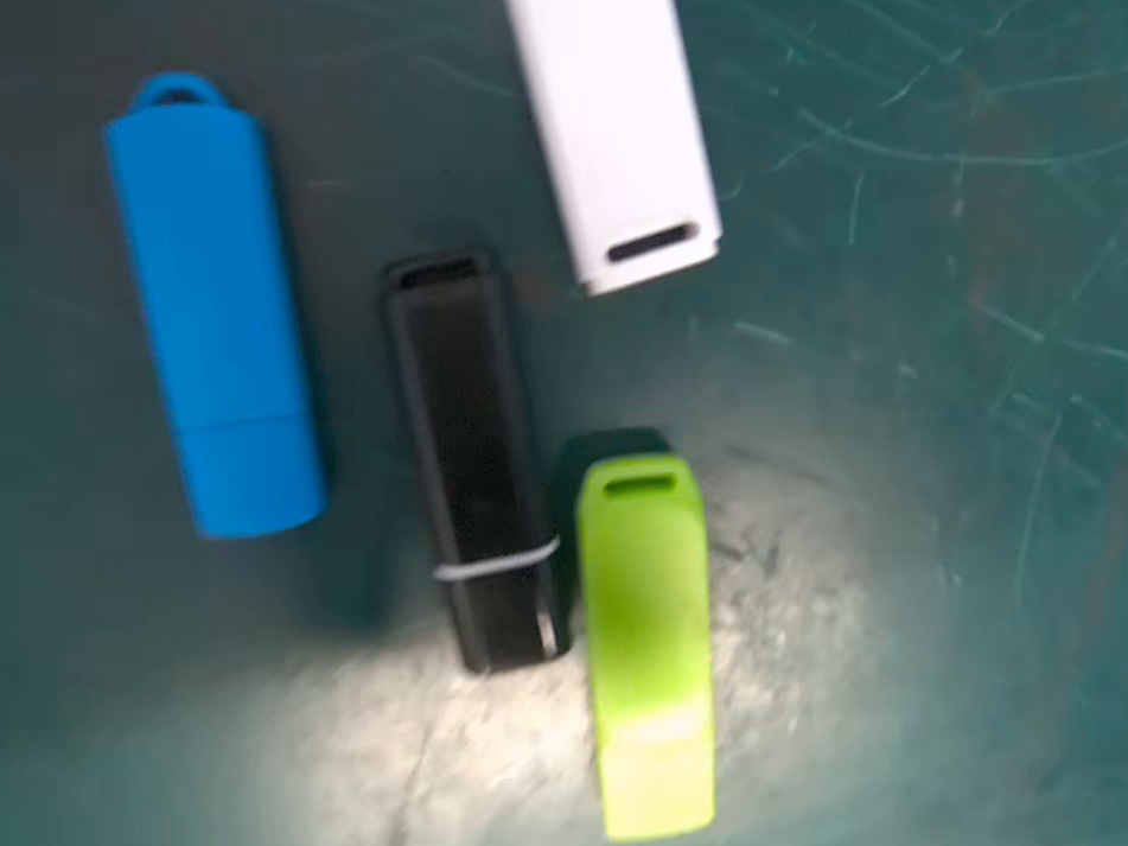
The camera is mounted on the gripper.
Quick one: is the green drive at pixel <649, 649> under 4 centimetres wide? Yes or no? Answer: Yes.
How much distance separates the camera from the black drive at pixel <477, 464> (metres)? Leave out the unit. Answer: 0.112
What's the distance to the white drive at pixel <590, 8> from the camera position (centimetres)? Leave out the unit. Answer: 10.1
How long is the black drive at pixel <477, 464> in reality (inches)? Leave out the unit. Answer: 2.3
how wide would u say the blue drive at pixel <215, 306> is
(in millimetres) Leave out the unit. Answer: 19
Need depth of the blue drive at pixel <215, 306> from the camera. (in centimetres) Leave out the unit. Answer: 10.4
